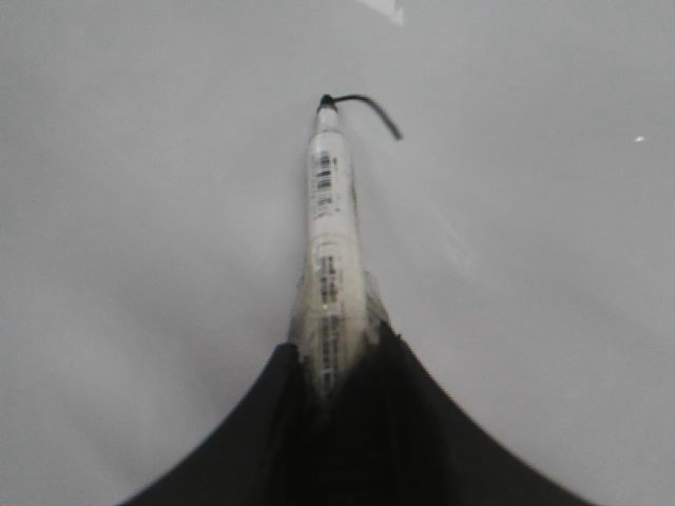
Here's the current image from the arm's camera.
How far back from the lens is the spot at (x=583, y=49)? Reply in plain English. Its depth is about 15.5cm.
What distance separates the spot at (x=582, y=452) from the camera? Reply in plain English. Close to 15.7cm.
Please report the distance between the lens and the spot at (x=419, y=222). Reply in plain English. The spot at (x=419, y=222) sits about 16.9cm away.
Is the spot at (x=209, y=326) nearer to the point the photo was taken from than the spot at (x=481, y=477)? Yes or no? No
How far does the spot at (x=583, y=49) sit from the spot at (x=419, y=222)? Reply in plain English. ~7.0cm
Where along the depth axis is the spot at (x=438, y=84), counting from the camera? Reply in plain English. Estimated at 17.0cm.
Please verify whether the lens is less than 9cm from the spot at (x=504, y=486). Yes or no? Yes
